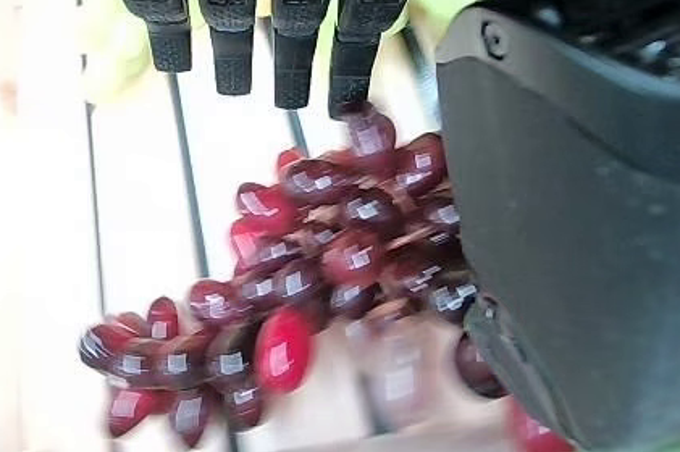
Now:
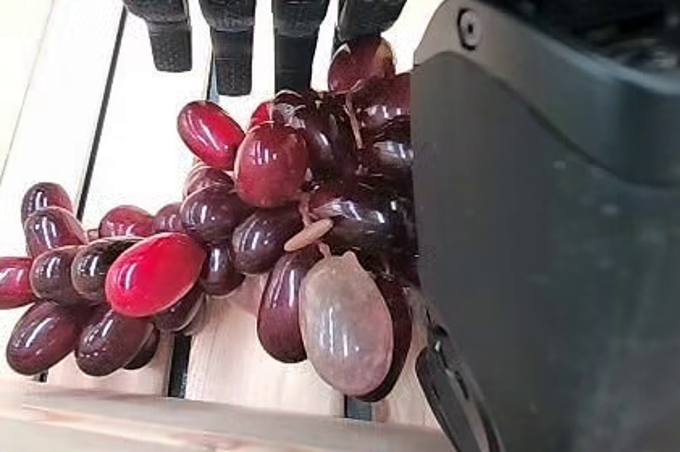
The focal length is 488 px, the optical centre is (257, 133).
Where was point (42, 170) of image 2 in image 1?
[61, 292]
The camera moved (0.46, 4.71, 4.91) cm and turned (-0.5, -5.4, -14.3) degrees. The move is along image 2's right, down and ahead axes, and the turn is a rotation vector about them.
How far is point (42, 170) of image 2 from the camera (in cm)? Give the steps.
Match in image 1: (61, 292)
Lens distortion: small
Without the rotation = (61, 292) rotated by (0.5, 5.4, 14.3) degrees = (82, 236)
Shift in y = 236 − 170 = 66 px
Pixels from centre = 236 − 133 = 103 px
Depth = (focal length × move down − pixels from centre × move ahead) ÷ shift = (488 × 4.71 − 103 × 4.91) ÷ 66 = (2298.48 − 505.73) ÷ 66 = 1792.75 ÷ 66 = 27.2 cm
